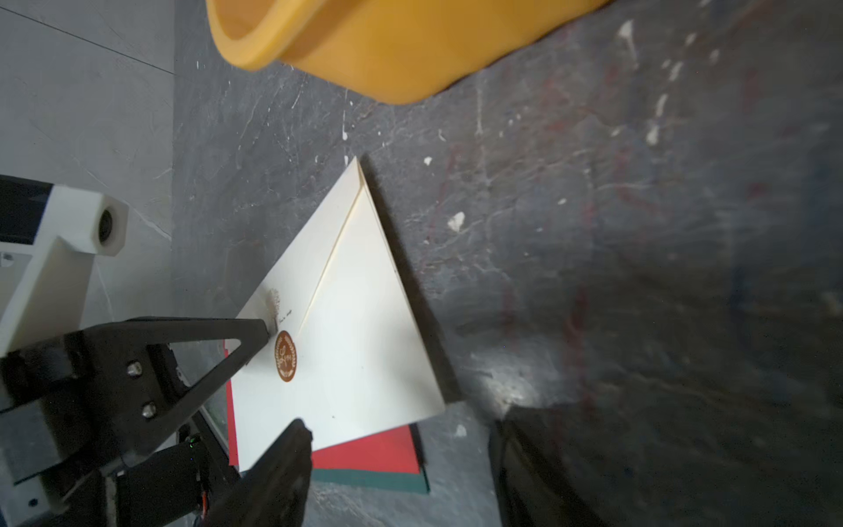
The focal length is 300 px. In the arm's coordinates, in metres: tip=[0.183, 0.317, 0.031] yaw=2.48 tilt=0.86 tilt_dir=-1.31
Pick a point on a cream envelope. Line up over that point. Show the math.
Cream envelope: at (329, 295)
Spot straight below the gripper: (443, 411)
Error right in the image ≈ -0.071 m
Error up in the image ≈ 0.036 m
Image right, in the arm's axes = (cos(yaw), sin(yaw)) = (cos(2.48), sin(2.48)) = (-0.789, 0.614)
Image up, in the arm's axes = (-sin(yaw), cos(yaw)) = (-0.614, -0.789)
Move = error right × image right + error up × image up = -0.071 × (-0.789, 0.614) + 0.036 × (-0.614, -0.789) = (0.034, -0.072) m
New position = tip + move = (0.183, 0.317) + (0.034, -0.072) = (0.217, 0.245) m
Length of the move = √(0.034² + (-0.072)²) = 0.080 m
Lined up before moving (within 0.02 m)? 0.080 ≥ 0.02, so no
